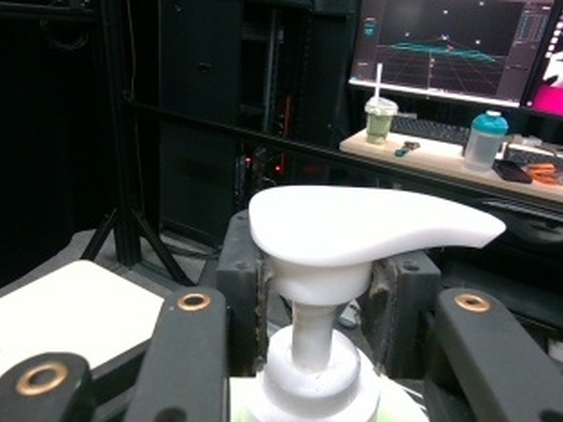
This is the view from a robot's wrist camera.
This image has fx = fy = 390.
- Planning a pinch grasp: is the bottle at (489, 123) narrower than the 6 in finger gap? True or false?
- True
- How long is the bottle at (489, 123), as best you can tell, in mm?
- Looks like 164 mm.
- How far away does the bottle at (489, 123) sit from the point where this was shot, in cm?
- About 103.0 cm.
